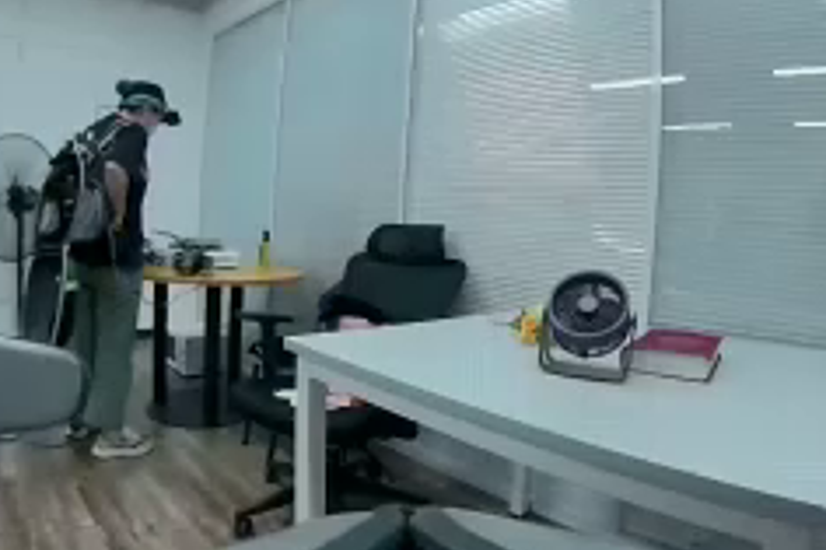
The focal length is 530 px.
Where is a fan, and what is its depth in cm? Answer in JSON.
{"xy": [586, 334], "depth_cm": 90.9}
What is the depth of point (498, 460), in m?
1.982
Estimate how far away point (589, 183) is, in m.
1.710
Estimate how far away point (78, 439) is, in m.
2.075
